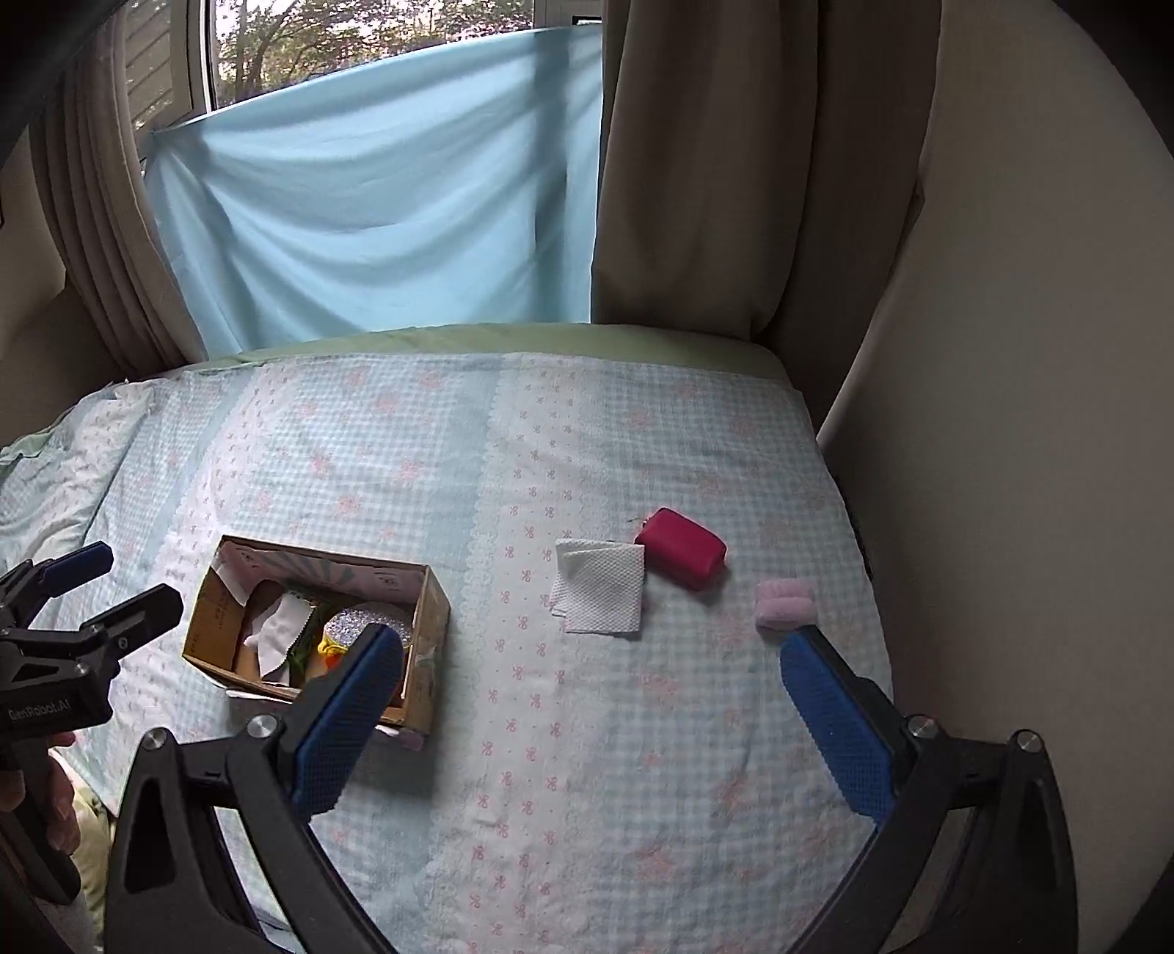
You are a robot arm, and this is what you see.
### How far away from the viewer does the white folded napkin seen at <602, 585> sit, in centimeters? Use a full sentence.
From the viewpoint of this photo, the white folded napkin seen at <602, 585> is 51.0cm away.

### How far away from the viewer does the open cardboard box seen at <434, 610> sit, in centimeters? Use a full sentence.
From the viewpoint of this photo, the open cardboard box seen at <434, 610> is 45.2cm away.

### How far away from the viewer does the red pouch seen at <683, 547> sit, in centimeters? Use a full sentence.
From the viewpoint of this photo, the red pouch seen at <683, 547> is 52.8cm away.

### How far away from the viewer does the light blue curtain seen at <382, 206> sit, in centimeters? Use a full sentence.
From the viewpoint of this photo, the light blue curtain seen at <382, 206> is 79.4cm away.

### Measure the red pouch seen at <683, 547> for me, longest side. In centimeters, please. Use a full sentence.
Along its longest axis, the red pouch seen at <683, 547> measures 11.0cm.

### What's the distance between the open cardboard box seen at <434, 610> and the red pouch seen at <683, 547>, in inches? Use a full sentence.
From the open cardboard box seen at <434, 610> to the red pouch seen at <683, 547> it is 11.6in.

